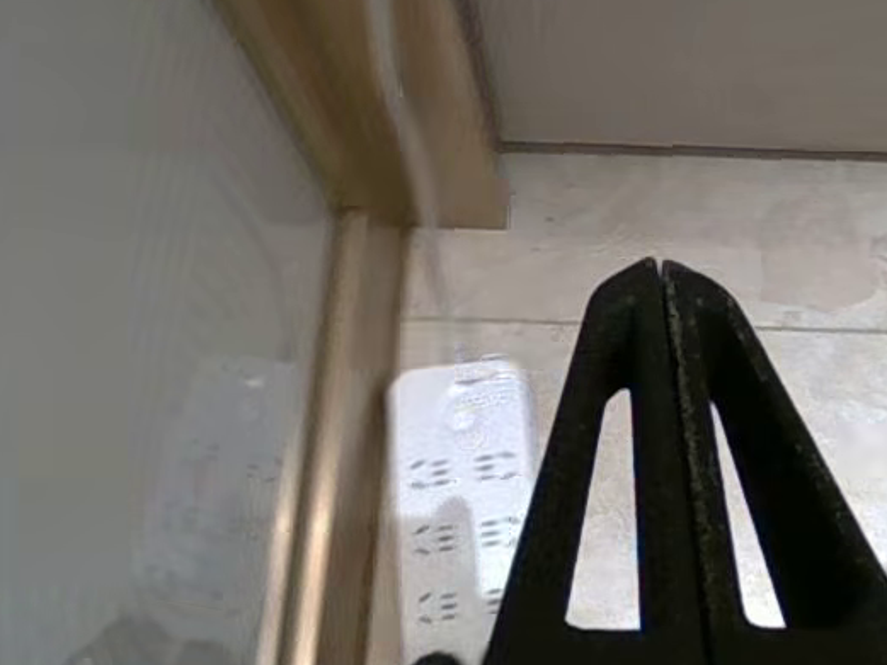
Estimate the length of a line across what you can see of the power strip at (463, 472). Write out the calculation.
True span ≈ 19.4 cm
Endpoints: (463, 364), (463, 664)
Span in the image = 664 - 364 = 300 px
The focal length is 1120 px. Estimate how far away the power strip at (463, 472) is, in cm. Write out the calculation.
Depth = focal length · true span / span in the image = 1120 · 19.4 / 300 = 72.4 cm
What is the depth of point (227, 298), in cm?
52.2
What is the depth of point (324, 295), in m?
0.685
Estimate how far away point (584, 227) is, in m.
0.802
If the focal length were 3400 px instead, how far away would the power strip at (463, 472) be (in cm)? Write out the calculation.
Depth = focal length · true span / span in the image = 3400 · 19.4 / 300 = 219.9 cm
